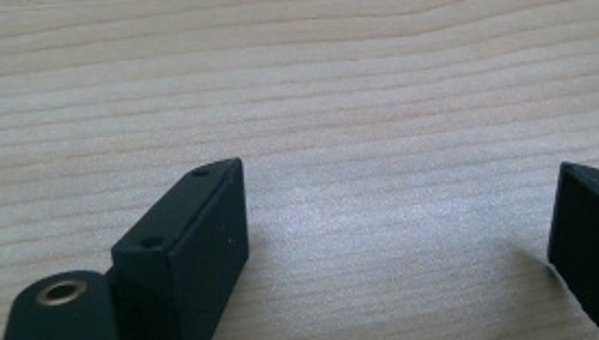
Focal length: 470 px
Between pixel x=495, y=245 and pixel x=14, y=149, the object deeper in the scene is pixel x=14, y=149.
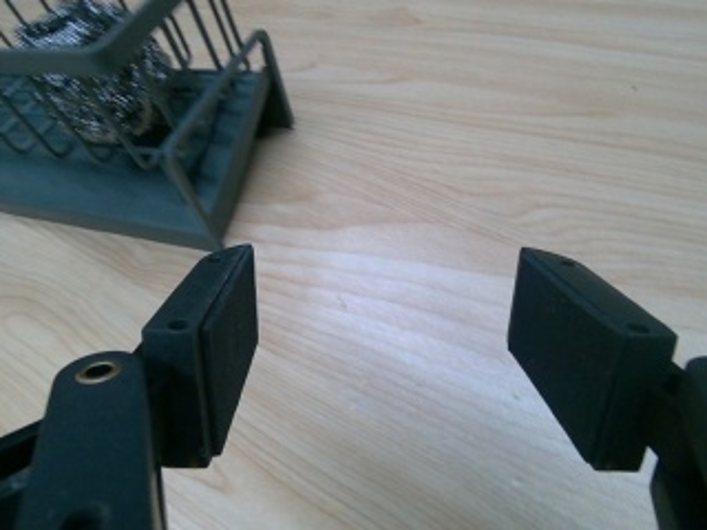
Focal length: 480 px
Between pixel x=127, y=250 and pixel x=416, y=316, the object deeper in the scene is pixel x=127, y=250.
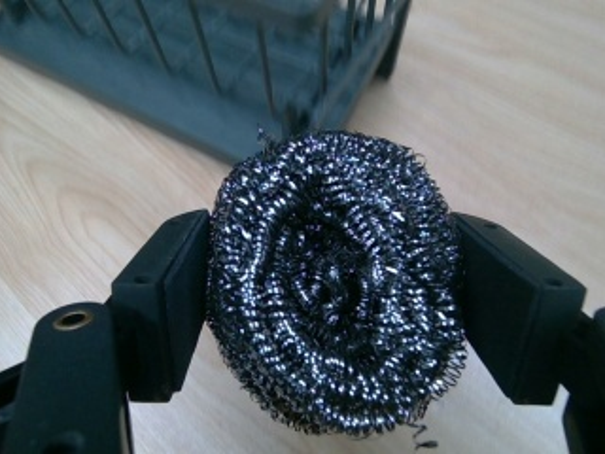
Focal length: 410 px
Between pixel x=16, y=157 and the steel wool scrubber located at x=335, y=288, the object deeper in the scene is pixel x=16, y=157.
